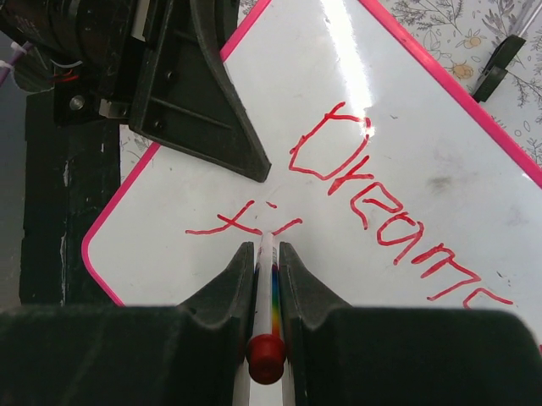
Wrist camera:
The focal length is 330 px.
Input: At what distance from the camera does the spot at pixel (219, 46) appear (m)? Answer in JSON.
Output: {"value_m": 0.191}
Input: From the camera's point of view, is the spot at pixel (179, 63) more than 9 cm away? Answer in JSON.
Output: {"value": true}
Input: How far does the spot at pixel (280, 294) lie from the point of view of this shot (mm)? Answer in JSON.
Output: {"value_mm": 106}
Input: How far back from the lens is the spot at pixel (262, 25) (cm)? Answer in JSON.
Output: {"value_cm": 18.2}
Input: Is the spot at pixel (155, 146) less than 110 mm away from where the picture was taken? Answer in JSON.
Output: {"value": false}
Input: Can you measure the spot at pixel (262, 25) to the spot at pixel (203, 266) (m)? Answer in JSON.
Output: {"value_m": 0.157}
